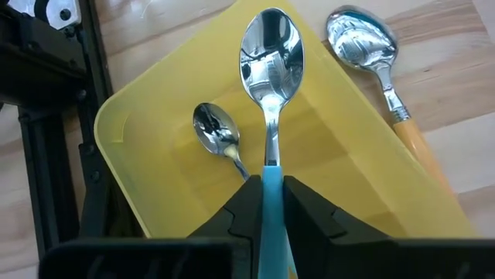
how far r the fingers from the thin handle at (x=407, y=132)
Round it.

0.11 metres

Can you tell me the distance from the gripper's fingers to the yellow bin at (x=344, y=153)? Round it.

0.09 metres

